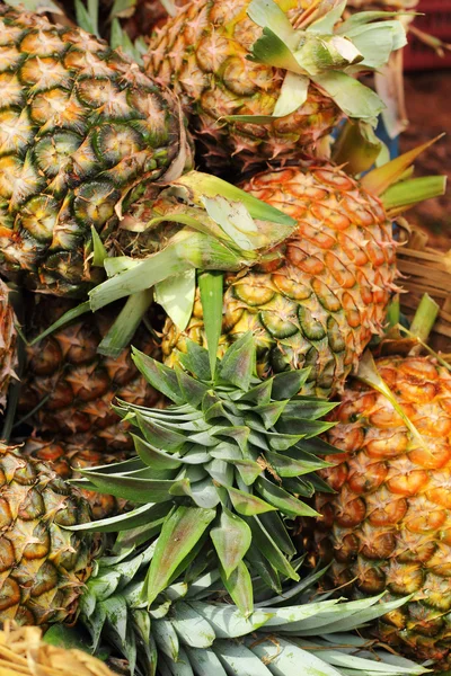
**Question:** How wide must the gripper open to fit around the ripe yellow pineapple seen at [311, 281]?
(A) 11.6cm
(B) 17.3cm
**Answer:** (A)

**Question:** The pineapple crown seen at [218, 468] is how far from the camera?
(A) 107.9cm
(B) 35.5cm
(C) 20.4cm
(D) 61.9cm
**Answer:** (D)

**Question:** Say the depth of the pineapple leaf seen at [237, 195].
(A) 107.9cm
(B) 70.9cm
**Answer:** (B)

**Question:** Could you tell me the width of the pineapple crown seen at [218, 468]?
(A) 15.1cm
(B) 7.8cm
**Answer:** (A)

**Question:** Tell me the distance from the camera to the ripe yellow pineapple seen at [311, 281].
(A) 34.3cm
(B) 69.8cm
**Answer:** (B)

